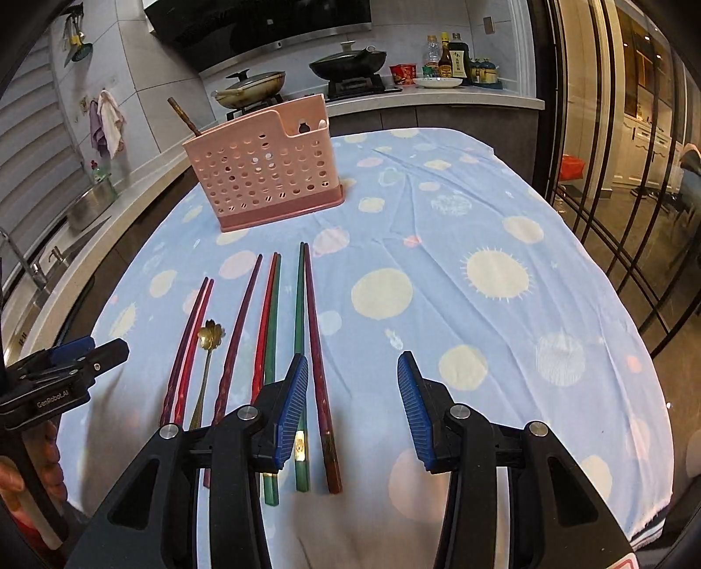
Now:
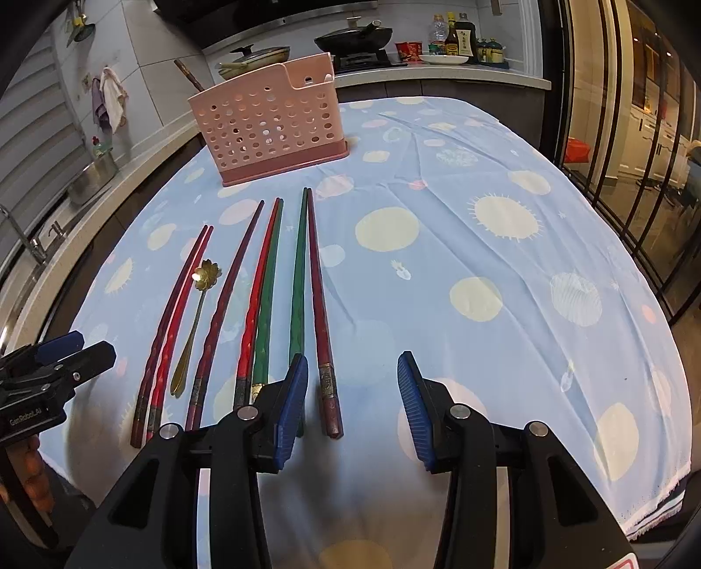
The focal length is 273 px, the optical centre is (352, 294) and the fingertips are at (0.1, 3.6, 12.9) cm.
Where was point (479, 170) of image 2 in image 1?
[473, 218]
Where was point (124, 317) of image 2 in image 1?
[132, 370]
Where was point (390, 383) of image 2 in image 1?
[383, 448]
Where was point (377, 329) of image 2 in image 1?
[372, 401]
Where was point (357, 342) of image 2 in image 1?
[354, 413]
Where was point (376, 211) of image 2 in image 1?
[371, 273]
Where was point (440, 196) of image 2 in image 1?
[434, 255]
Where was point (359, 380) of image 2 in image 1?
[355, 446]
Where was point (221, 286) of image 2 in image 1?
[226, 347]
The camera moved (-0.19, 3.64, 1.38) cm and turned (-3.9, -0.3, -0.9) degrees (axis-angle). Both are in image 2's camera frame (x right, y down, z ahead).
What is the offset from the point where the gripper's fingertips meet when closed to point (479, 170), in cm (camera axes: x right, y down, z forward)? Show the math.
Match in image 1: (473, 218)
Lens distortion: too large to triangulate
Depth by eye ≈ 25.3 cm
Right of the camera ≈ 14.0 cm
Down from the camera ≈ -13.7 cm
From the fingertips = (right, down, depth) - fingertips = (14.0, -13.7, 25.3) - (0.1, 3.6, 12.9) = (13.9, -17.3, 12.4) cm
Would the fingertips close on that exact spot? no
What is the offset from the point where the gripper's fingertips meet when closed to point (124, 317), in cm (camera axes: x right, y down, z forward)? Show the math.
Match in image 1: (132, 370)
Lens distortion: too large to triangulate
Depth by eye ≈ 20.6 cm
Right of the camera ≈ -23.6 cm
Down from the camera ≈ 2.4 cm
From the fingertips = (right, down, depth) - fingertips = (-23.6, 2.4, 20.6) - (0.1, 3.6, 12.9) = (-23.7, -1.2, 7.7) cm
Would the fingertips close on that exact spot? no
